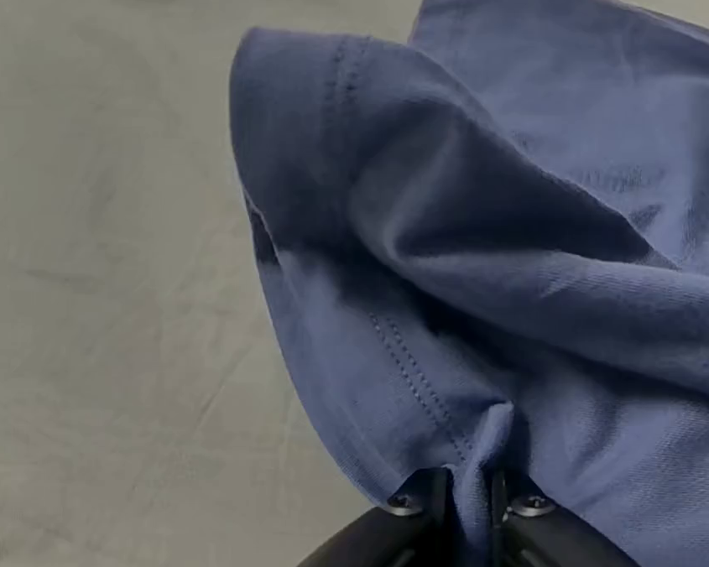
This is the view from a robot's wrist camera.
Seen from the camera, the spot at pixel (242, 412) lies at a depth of 0.11 metres.
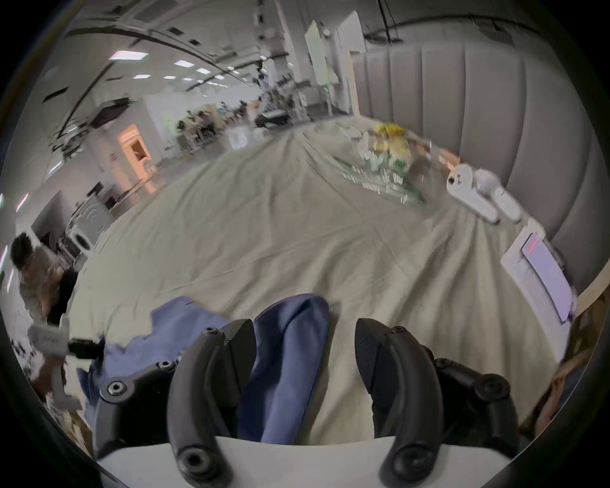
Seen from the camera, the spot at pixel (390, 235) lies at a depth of 0.23 metres.
